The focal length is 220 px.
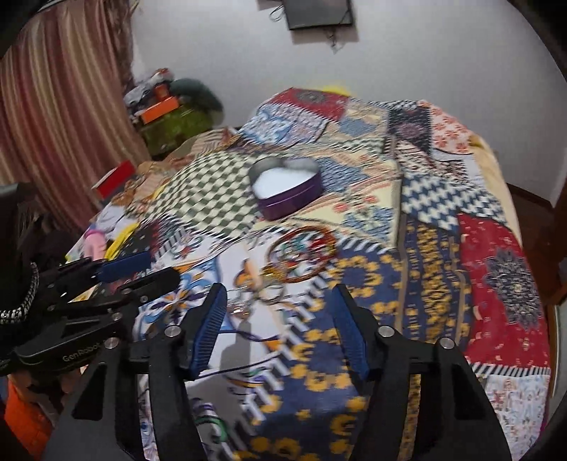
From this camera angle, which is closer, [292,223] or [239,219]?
[292,223]

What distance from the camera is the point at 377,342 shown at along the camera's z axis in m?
0.070

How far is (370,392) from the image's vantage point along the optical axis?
0.277ft

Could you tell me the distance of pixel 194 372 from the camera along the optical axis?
0.200 feet

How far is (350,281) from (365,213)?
0.292 ft

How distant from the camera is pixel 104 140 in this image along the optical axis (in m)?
1.263

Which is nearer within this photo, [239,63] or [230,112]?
[239,63]

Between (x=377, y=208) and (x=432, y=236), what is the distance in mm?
74

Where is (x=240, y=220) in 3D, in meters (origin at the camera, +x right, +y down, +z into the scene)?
(-0.048, -0.019, 0.287)

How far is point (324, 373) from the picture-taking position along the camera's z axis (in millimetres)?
100

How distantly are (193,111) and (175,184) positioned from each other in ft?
4.798

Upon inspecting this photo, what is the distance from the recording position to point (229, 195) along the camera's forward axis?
0.327 meters

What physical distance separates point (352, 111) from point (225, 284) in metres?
0.676

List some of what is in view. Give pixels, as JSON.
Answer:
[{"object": "striped curtain", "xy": [53, 124]}, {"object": "bangles", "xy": [301, 254]}]

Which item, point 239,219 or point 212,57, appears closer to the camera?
point 239,219

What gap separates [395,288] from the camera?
0.144 meters

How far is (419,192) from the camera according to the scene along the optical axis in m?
0.235

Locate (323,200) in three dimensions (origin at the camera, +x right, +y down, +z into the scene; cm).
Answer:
(5.2, -3.8, 23.7)
